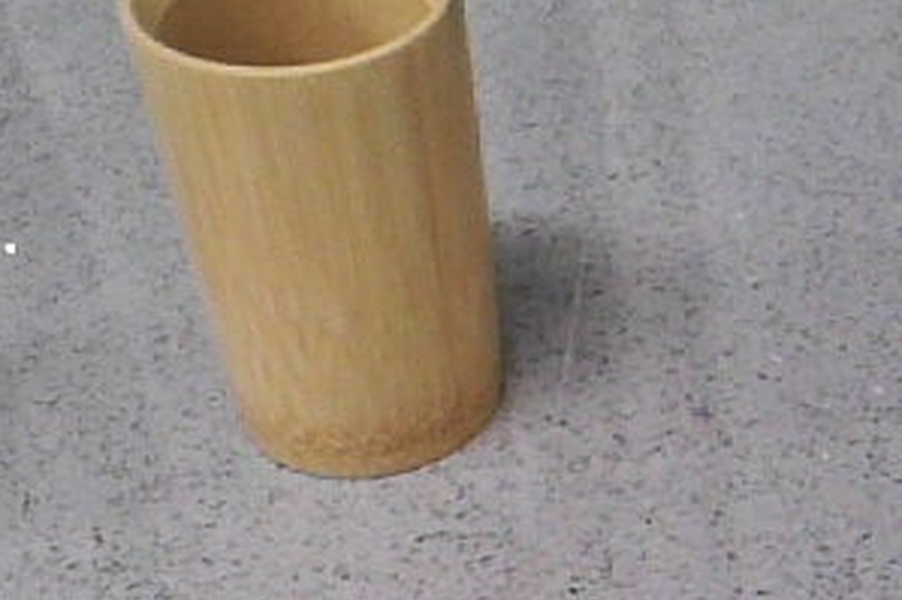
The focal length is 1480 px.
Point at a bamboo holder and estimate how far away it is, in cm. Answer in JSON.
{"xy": [375, 381], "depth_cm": 38.7}
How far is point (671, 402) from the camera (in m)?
0.433
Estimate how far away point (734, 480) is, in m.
0.410
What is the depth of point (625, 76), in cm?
56.1
